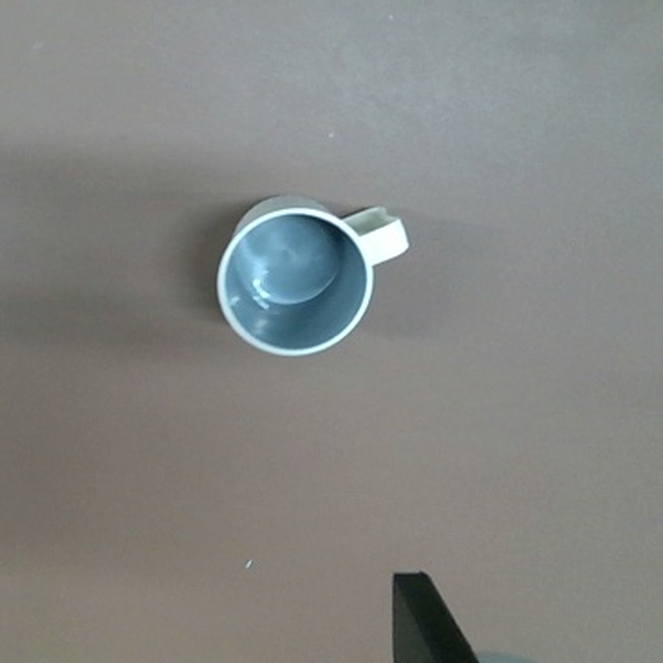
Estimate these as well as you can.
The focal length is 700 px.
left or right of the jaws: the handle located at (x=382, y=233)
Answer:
To center on the handle located at (x=382, y=233), the arm must translate right.
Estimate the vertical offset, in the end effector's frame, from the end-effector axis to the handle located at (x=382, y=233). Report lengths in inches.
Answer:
The up/down move of the end effector in its own frame that lines it up with the handle located at (x=382, y=233) is 3 in up.
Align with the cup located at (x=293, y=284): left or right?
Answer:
In the photo, the cup located at (x=293, y=284) is found to the right of the gripper.
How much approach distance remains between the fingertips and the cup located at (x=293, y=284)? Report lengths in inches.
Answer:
The approach-axis offset between the TCP and the cup located at (x=293, y=284) is 13 in.
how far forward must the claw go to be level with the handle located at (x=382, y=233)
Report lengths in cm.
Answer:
Moving straight along its axis, the tool tip reaches the level of the handle located at (x=382, y=233) after 23 cm.
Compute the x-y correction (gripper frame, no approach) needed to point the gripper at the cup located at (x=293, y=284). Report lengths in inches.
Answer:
In the gripper's own frame, pointing the fingers straight at the cup located at (x=293, y=284) calls for a shift of 2 in right and 2 in up.
